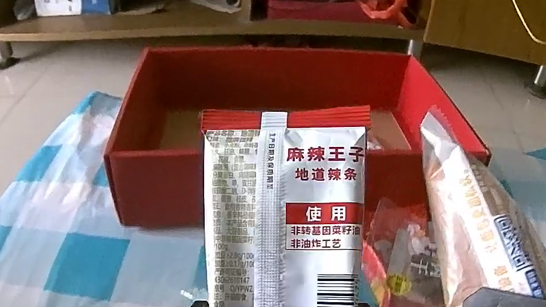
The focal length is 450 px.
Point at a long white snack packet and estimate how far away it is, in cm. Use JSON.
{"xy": [284, 179], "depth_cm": 14.6}
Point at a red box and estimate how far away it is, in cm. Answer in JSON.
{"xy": [163, 116], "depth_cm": 44.0}
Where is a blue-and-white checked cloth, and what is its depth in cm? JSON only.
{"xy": [52, 263], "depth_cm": 30.6}
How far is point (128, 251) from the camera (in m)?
0.32
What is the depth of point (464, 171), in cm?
14.6
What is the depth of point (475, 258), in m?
0.14
